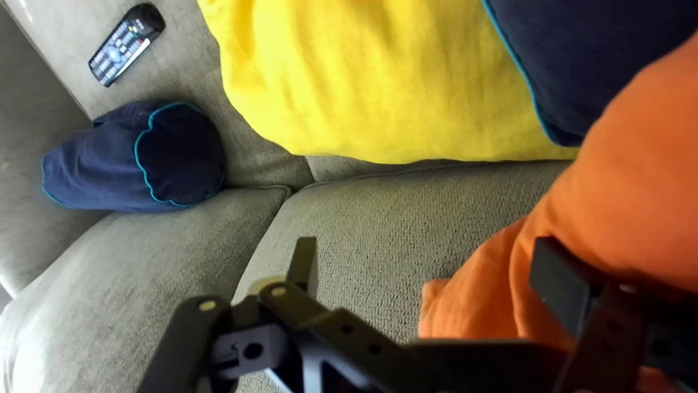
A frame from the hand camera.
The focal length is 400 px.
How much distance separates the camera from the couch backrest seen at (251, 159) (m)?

0.65m

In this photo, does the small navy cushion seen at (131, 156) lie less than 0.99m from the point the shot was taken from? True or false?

True

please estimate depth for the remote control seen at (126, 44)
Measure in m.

0.62m

